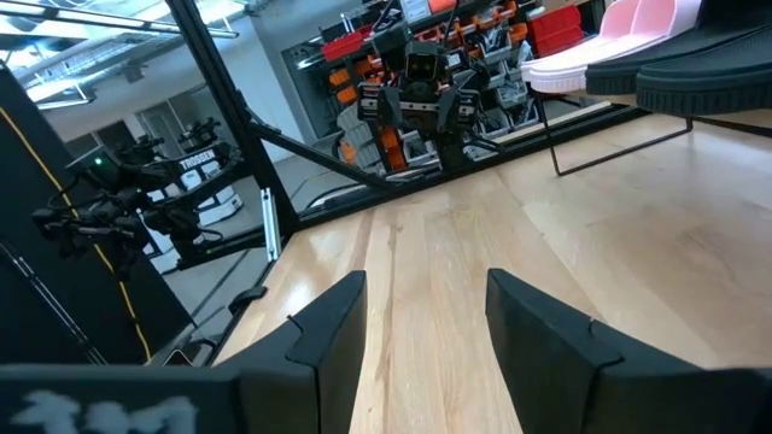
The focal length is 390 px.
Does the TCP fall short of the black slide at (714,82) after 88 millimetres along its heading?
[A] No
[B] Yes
[B] Yes
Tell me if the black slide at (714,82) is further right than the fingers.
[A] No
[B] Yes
[B] Yes
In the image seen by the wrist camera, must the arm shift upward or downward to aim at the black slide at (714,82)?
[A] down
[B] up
[B] up
